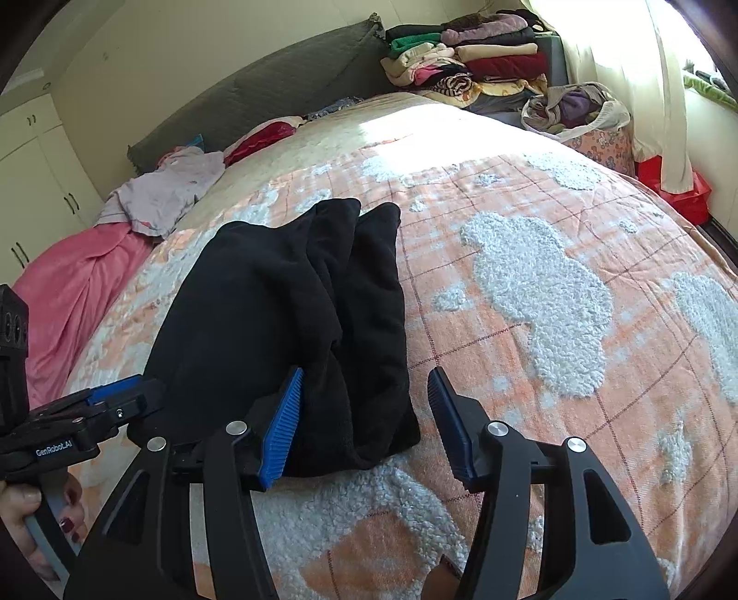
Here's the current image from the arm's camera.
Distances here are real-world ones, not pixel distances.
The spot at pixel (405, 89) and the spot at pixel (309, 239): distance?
170.5 centimeters
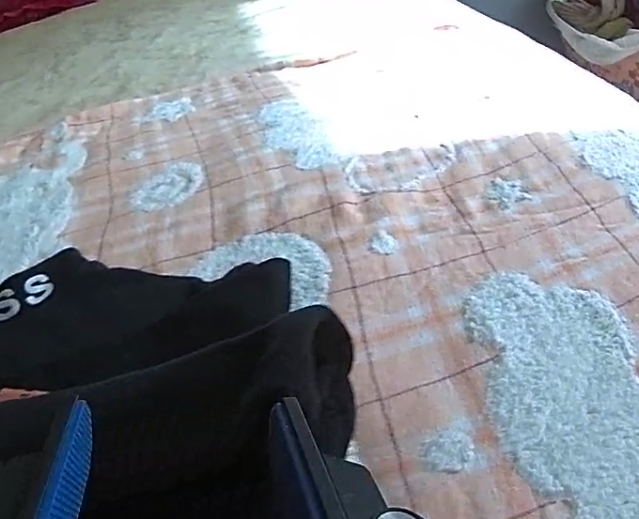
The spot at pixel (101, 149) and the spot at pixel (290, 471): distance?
48.5 centimeters
